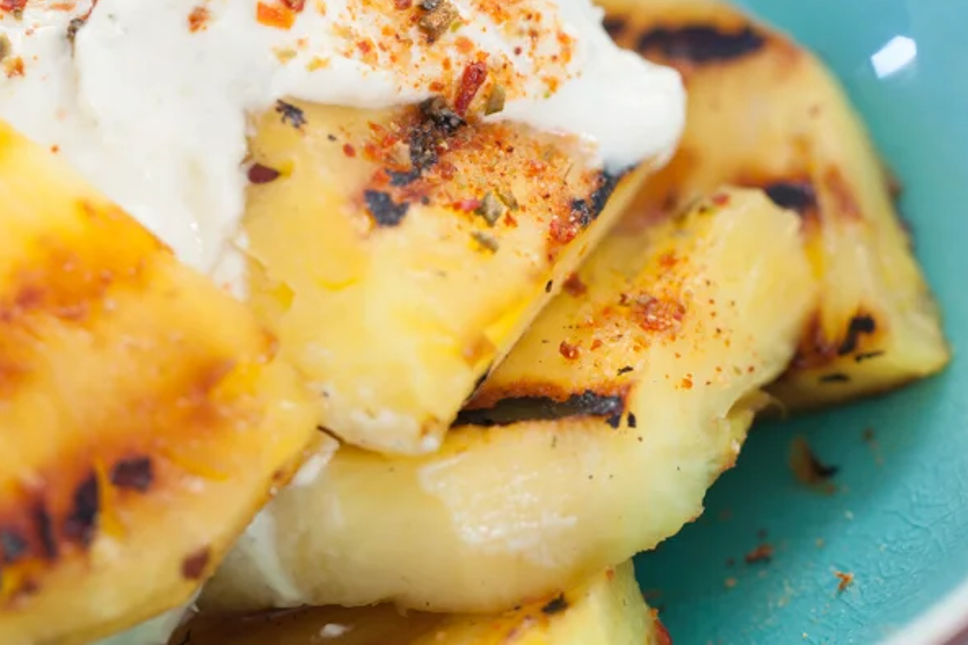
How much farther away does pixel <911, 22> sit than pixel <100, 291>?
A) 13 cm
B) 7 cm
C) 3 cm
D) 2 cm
B
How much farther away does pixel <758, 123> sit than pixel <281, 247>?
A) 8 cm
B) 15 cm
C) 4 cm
C
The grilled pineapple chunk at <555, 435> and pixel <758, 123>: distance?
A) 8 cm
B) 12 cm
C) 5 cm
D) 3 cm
C
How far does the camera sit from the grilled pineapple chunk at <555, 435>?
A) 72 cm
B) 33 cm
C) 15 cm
C
